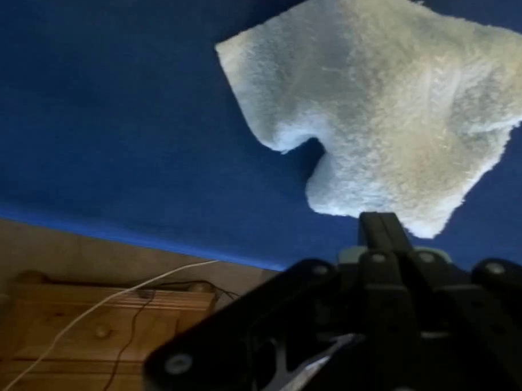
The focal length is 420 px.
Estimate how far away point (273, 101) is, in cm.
28.3
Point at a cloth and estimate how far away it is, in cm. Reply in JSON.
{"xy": [409, 84], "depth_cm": 20.3}
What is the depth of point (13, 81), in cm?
25.8
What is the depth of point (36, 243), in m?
1.30
